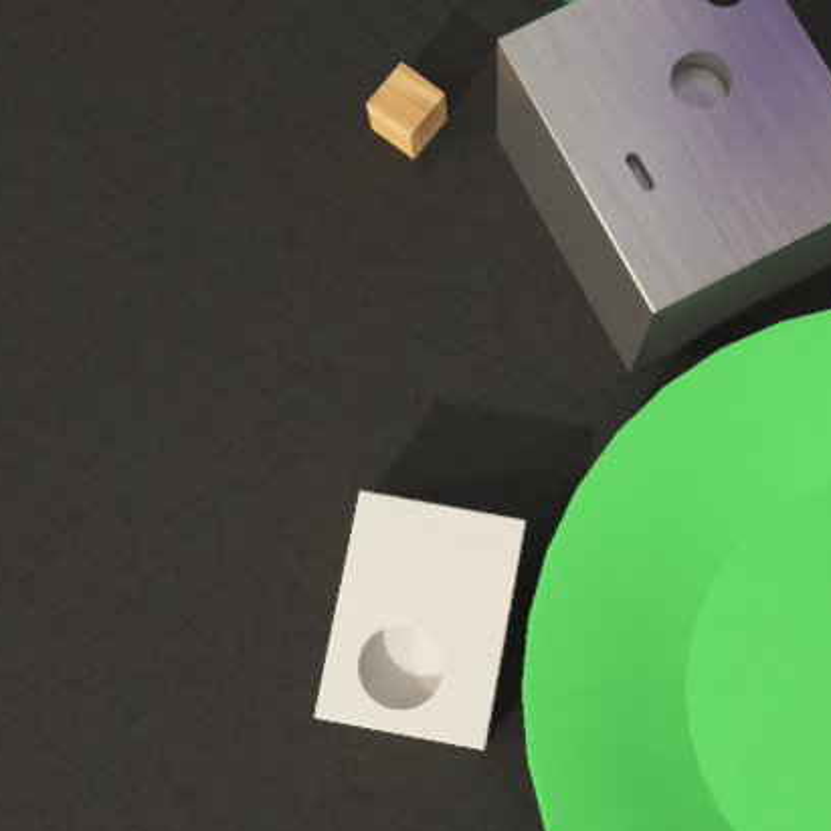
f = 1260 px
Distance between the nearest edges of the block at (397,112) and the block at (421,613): 12.5 cm
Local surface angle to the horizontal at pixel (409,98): 0 deg
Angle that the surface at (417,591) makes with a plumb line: 90 deg
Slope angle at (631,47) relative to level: 0 deg
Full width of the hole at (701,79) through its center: 1.9 cm
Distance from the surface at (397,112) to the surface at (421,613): 17.3 cm
